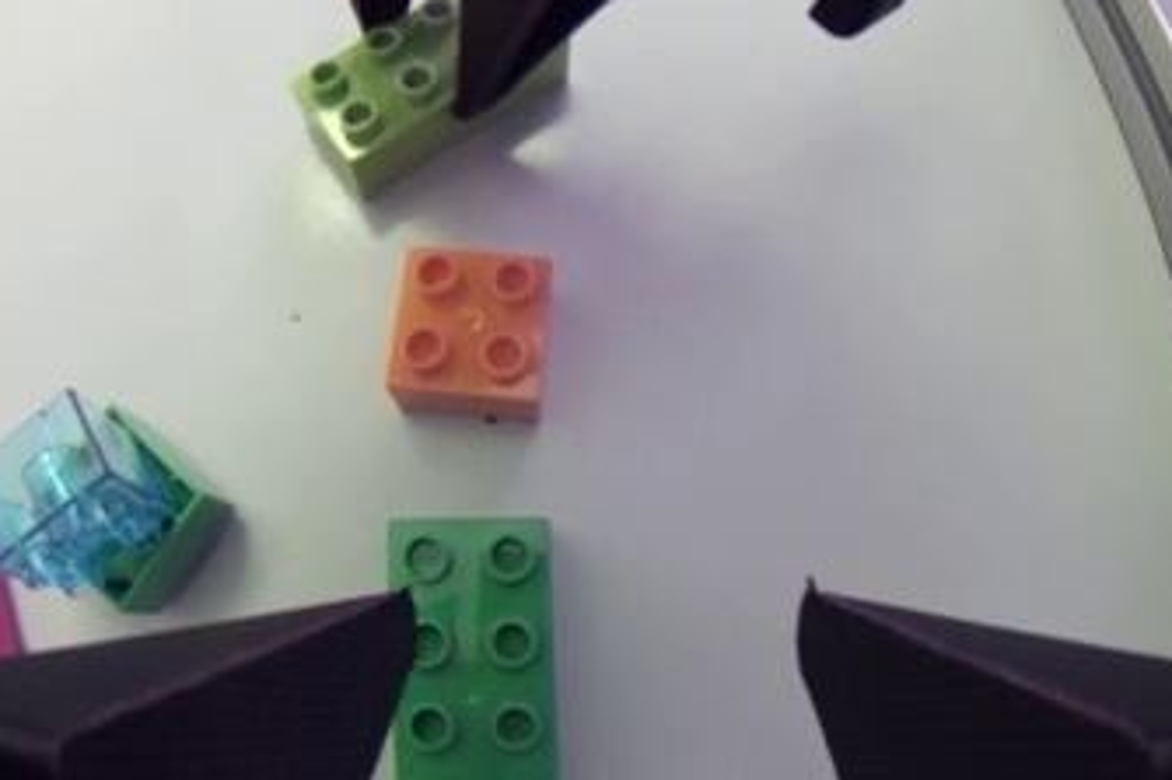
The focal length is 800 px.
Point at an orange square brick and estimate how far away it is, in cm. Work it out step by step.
Pixel: (477, 292)
Opposite edges: (461, 412), (475, 255)
Apparent size = √((475 − 461)² + (412 − 255)²) = 158 px
Real size ≈ 3.2 cm
Depth = focal length × real size ÷ apparent size = 800 × 3.2 ÷ 158 = 16.2 cm
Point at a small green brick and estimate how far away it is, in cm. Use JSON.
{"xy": [477, 718], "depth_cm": 13.7}
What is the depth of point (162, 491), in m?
0.140
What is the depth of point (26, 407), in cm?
16.4
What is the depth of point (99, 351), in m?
0.170
